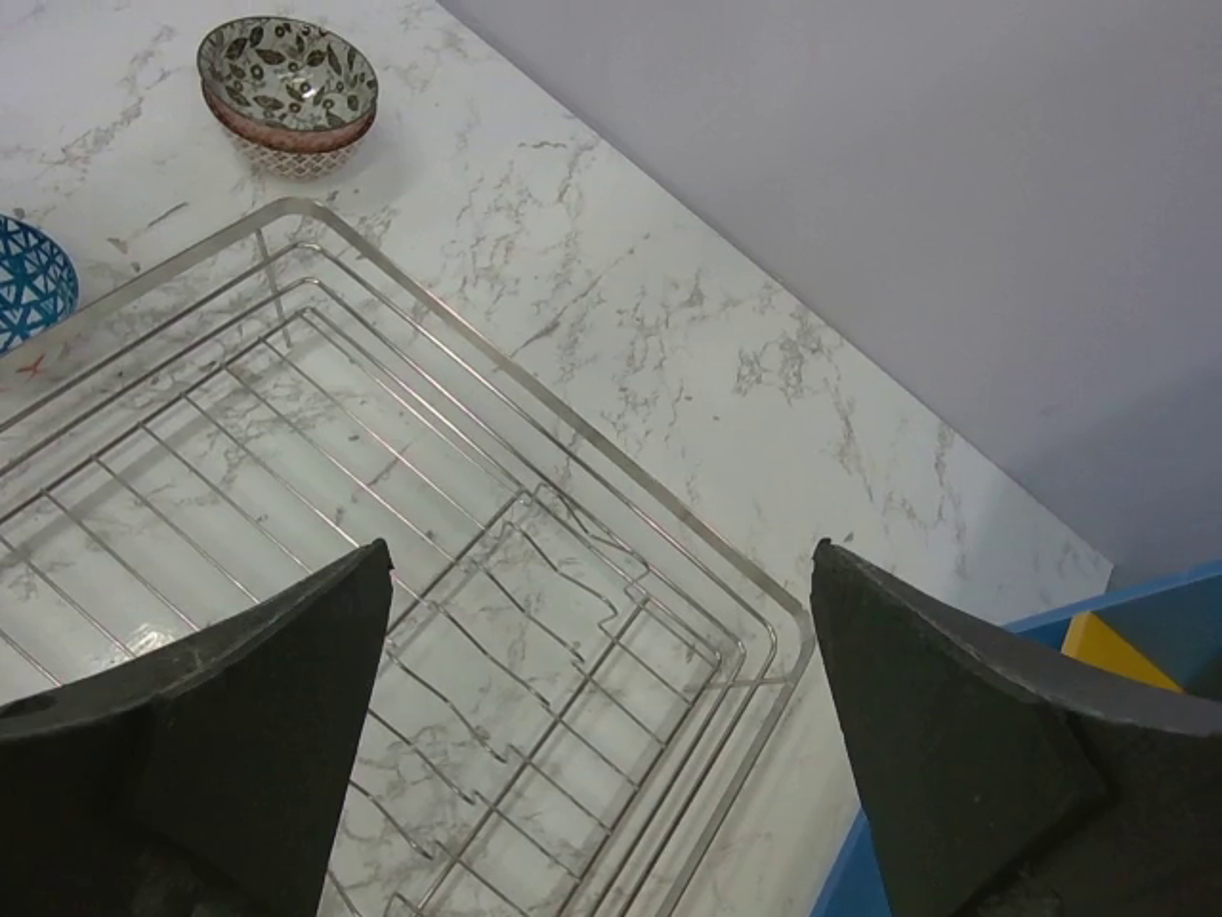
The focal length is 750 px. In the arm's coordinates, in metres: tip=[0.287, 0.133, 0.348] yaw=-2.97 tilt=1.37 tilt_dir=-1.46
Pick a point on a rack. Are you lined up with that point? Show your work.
Rack: pixel (270, 405)
Going straight down, the gripper lands at: (421, 762)
Error right in the picture ~ -0.122 m
Error up in the picture ~ 0.215 m
Picture right, in the arm's axes = (cos(yaw), sin(yaw)) = (cos(-2.97), sin(-2.97)) = (-0.985, -0.171)
Picture up, in the arm's axes = (-sin(yaw), cos(yaw)) = (0.171, -0.985)
Move = error right * picture right + error up * picture up = -0.122 * (-0.985, -0.171) + 0.215 * (0.171, -0.985) = (0.157, -0.191) m
Goal = tip + move = (0.287, 0.133) + (0.157, -0.191) = (0.444, -0.058) m
Length of the move = sqrt(0.157**2 + (-0.191)**2) = 0.247 m
Lined up (within 0.02 m)? 0.247 >= 0.02, so no
